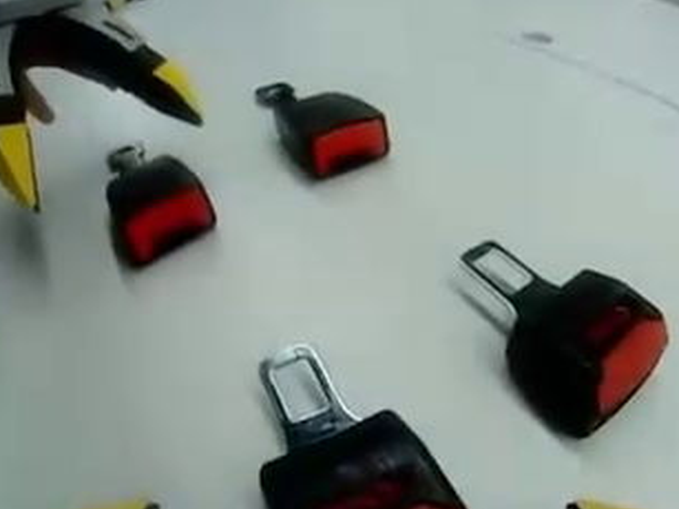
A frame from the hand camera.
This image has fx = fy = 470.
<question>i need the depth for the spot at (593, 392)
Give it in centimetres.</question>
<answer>approximately 12.9 centimetres</answer>
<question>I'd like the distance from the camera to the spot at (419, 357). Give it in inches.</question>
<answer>approximately 6.9 inches</answer>
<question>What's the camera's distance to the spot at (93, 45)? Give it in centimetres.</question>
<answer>approximately 24.7 centimetres</answer>
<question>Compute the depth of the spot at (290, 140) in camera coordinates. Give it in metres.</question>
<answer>approximately 0.282 metres</answer>
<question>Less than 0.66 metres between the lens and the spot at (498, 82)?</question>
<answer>yes</answer>
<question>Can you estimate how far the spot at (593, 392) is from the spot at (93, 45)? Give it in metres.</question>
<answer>approximately 0.319 metres</answer>
